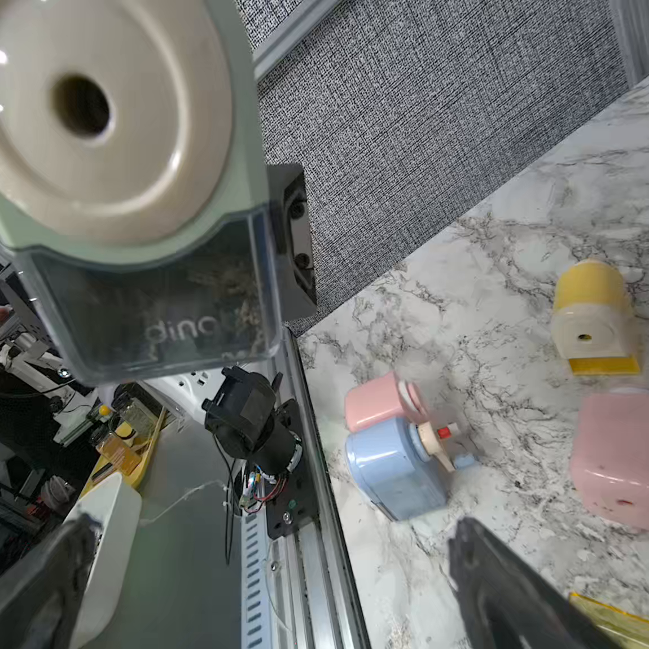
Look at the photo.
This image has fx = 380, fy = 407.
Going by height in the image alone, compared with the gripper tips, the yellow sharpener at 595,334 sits higher.
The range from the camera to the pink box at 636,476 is 223 millimetres.
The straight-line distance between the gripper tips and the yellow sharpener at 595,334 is 341 millimetres.
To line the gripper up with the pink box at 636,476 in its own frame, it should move 215 millimetres right and 84 millimetres down.
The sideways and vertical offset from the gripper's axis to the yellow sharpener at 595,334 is 261 millimetres right and 53 millimetres down.
